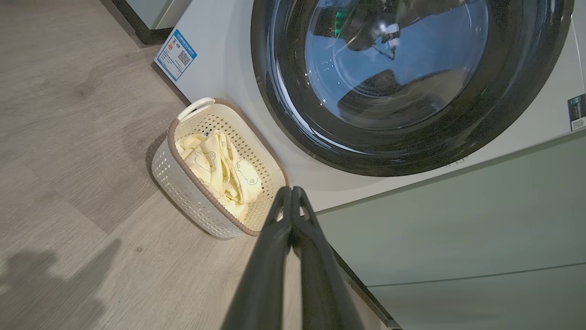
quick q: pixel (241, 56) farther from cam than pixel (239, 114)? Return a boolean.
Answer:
False
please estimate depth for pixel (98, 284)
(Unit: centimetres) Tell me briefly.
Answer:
The range from the camera to pixel (98, 284) is 34.7 centimetres.
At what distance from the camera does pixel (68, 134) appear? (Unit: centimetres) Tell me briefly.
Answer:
Looking through the camera, pixel (68, 134) is about 39.6 centimetres away.
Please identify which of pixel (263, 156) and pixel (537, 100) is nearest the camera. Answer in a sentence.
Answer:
Of pixel (263, 156) and pixel (537, 100), the camera is closer to pixel (537, 100).
